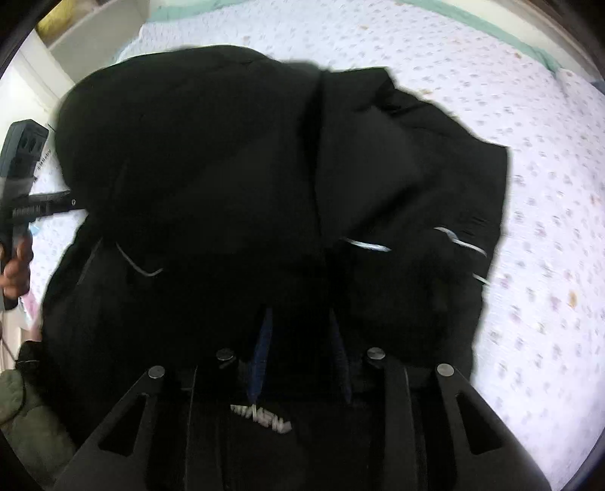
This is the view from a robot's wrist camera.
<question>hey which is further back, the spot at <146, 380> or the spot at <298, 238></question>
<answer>spot at <298, 238></answer>
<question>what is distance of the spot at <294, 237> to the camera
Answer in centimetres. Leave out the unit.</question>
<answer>15.4</answer>
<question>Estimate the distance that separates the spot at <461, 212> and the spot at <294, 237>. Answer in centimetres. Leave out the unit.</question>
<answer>14.6</answer>
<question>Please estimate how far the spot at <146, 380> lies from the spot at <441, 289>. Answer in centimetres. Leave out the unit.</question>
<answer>18.2</answer>
